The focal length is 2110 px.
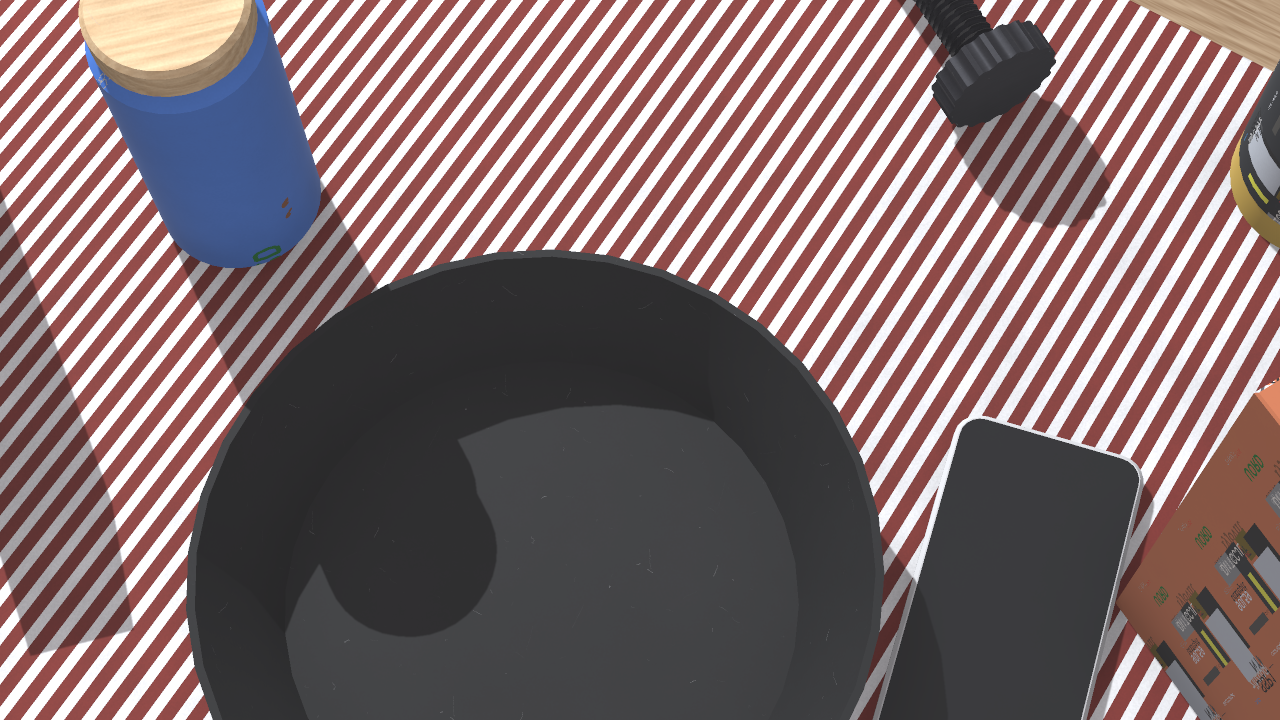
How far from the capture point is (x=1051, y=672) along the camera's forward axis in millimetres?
747

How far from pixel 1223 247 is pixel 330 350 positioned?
0.346m

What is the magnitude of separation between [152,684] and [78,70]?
0.856 ft

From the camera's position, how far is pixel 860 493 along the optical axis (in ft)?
2.419

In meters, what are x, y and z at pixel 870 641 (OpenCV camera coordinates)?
(0.078, 0.095, 0.715)

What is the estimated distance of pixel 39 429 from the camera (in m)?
0.798

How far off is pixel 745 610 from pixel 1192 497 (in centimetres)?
17.7

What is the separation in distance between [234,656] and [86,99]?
0.256 m

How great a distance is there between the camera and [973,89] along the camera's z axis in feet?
2.662

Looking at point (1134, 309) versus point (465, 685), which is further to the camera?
point (1134, 309)

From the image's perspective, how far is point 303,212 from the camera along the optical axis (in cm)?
81.1

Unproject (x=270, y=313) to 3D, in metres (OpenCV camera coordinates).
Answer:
(-0.143, -0.018, 0.816)

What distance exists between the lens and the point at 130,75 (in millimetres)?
694

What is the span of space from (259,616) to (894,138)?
311 mm

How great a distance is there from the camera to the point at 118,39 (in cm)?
69.7

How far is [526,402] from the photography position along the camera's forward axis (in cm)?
79.5

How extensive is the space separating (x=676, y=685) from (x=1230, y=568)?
20.1 cm

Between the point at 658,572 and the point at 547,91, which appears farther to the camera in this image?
the point at 547,91

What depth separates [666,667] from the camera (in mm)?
754

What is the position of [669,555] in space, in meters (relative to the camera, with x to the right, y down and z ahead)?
(0.011, 0.071, 0.771)
